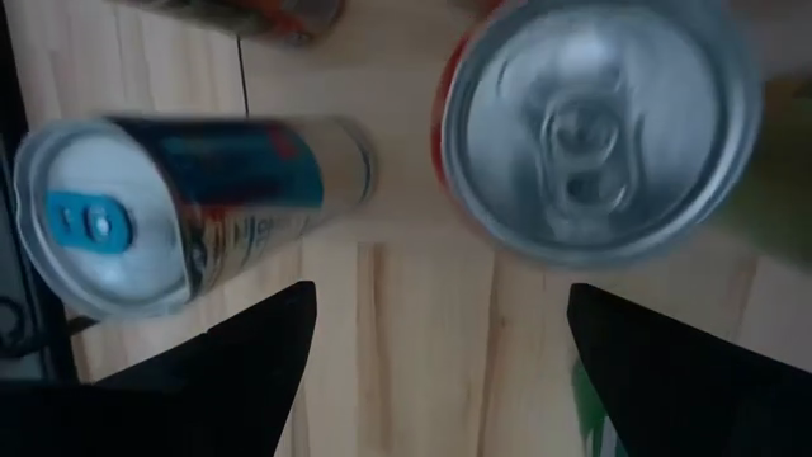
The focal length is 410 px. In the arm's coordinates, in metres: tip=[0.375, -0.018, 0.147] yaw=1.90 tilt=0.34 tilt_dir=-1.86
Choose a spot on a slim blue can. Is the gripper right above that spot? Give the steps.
Slim blue can: at (165, 191)
Spot straight below the gripper: (493, 227)
Error right in the picture ~ -0.061 m
Error up in the picture ~ 0.031 m
Picture right, in the arm's axes = (cos(yaw), sin(yaw)) = (cos(1.90), sin(1.90)) = (-0.323, 0.946)
Picture up, in the arm's axes = (-sin(yaw), cos(yaw)) = (-0.946, -0.323)
Move = error right * picture right + error up * picture up = -0.061 * (-0.323, 0.946) + 0.031 * (-0.946, -0.323) = (-0.010, -0.068) m
Target = tip + move = (0.375, -0.018) + (-0.010, -0.068) = (0.365, -0.086) m
Distance to move = sqrt((-0.010)**2 + (-0.068)**2) = 0.069 m
Lined up (within 0.02 m)? 0.069 >= 0.02, so no
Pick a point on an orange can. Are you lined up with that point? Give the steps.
Orange can: at (596, 127)
Spot straight below the gripper: (493, 227)
Error right in the picture ~ 0.032 m
Error up in the picture ~ 0.044 m
Picture right, in the arm's axes = (cos(yaw), sin(yaw)) = (cos(1.90), sin(1.90)) = (-0.323, 0.946)
Picture up, in the arm's axes = (-sin(yaw), cos(yaw)) = (-0.946, -0.323)
Move = error right * picture right + error up * picture up = 0.032 * (-0.323, 0.946) + 0.044 * (-0.946, -0.323) = (-0.052, 0.016) m
Target = tip + move = (0.375, -0.018) + (-0.052, 0.016) = (0.323, -0.002) m
Distance to move = sqrt((-0.052)**2 + 0.016**2) = 0.054 m
Lined up (within 0.02 m)? 0.054 >= 0.02, so no
